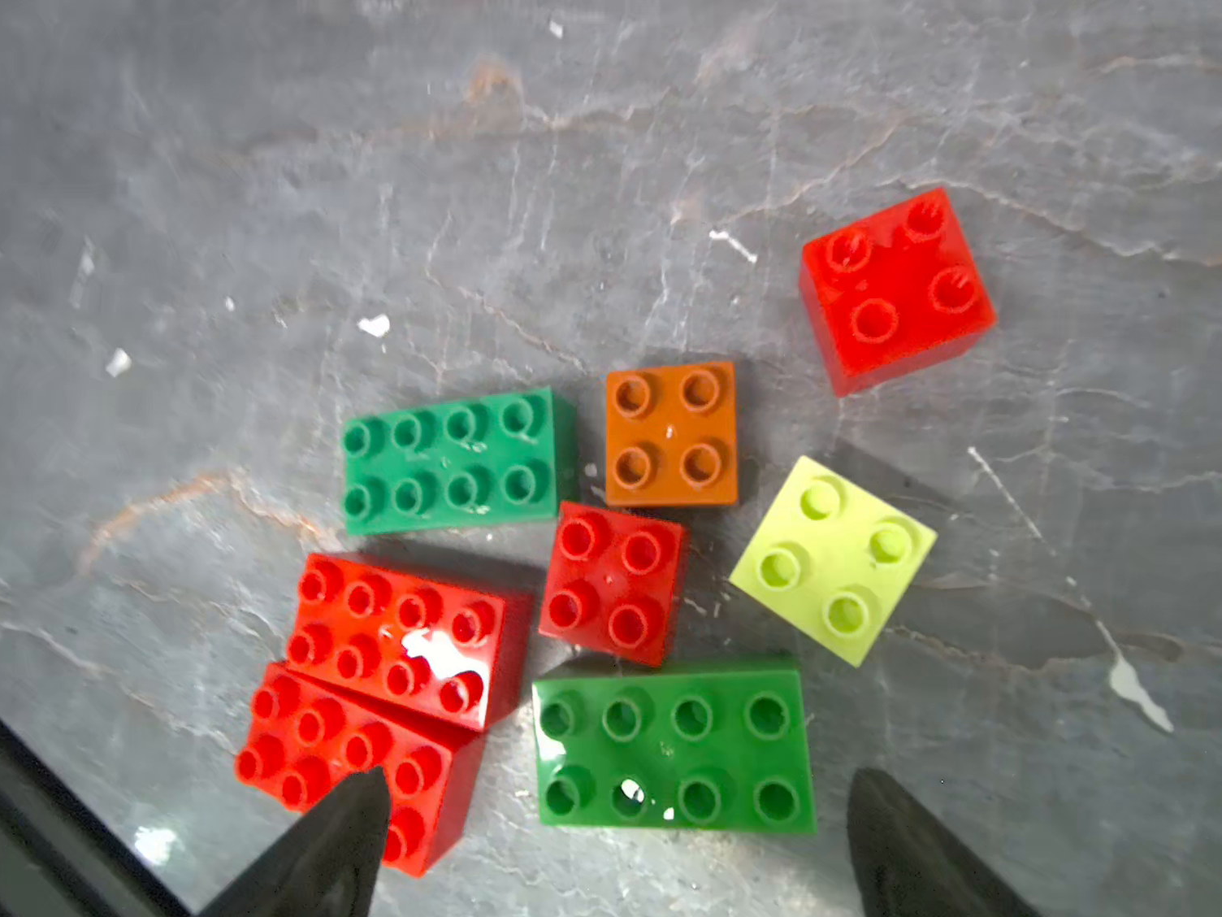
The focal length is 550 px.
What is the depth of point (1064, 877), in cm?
11.9
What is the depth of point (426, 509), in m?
0.15
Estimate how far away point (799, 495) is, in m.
0.12
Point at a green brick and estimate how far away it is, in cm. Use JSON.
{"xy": [673, 744], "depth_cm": 12.4}
